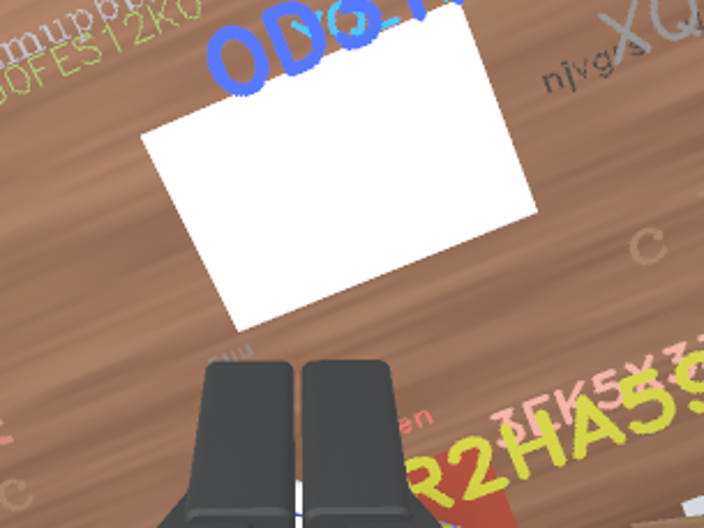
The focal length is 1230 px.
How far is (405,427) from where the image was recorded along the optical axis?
20.4 cm

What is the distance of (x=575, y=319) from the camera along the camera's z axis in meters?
0.20

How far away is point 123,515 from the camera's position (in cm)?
20.7

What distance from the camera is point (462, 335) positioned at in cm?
19.8

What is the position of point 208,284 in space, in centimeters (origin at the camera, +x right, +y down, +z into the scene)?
(-2.2, 0.3, 19.2)

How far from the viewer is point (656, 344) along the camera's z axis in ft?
0.66

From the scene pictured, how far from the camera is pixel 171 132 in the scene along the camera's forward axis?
18.2 centimetres

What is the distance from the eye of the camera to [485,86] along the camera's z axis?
0.599ft

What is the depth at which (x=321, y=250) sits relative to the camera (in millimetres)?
191

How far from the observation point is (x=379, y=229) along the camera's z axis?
7.49 inches

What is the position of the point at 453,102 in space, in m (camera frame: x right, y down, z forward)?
(0.015, -0.024, 0.183)
